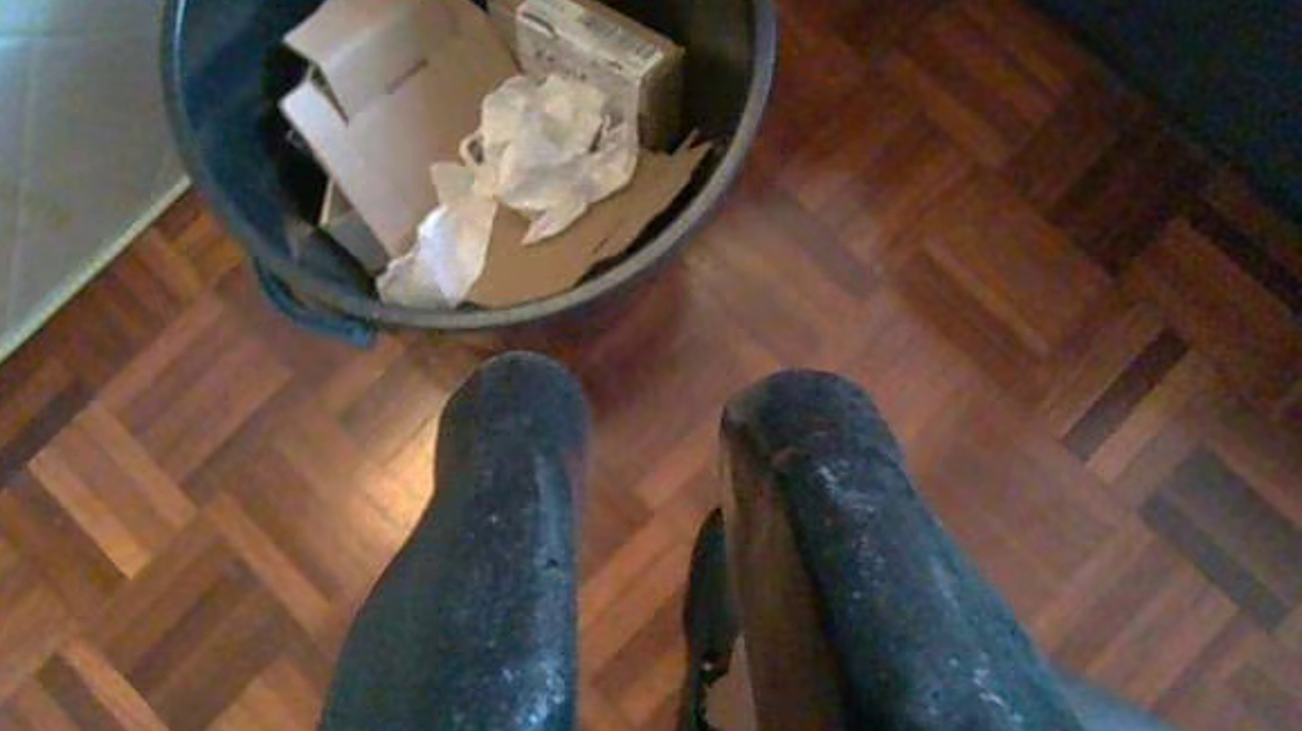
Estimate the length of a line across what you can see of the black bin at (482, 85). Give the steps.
True span ≈ 28.4 cm
Edges: (165, 85), (772, 85)
Apparent span = 772 − 165 = 607 px
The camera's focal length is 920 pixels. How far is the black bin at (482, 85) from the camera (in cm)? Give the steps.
Depth = focal length × true span / apparent span = 920 × 28.4 / 607 = 43.0 cm
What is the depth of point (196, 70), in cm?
45.2
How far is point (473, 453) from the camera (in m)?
0.080
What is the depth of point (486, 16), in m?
0.588
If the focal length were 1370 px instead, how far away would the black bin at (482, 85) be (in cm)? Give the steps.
Depth = focal length × true span / apparent span = 1370 × 28.4 / 607 = 64.1 cm
